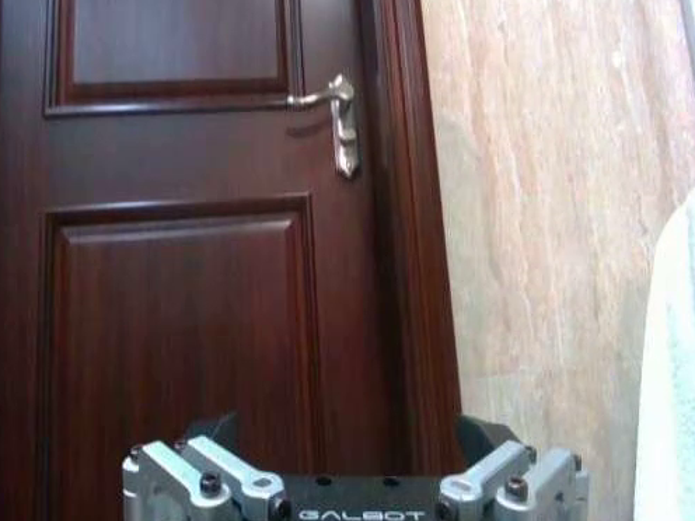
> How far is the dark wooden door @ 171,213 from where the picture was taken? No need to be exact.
76 cm
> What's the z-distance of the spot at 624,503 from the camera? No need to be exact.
70 cm
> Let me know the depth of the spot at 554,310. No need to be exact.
74 cm
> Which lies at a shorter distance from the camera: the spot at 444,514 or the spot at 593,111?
The spot at 444,514
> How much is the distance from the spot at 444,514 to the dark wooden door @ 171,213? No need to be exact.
72 cm
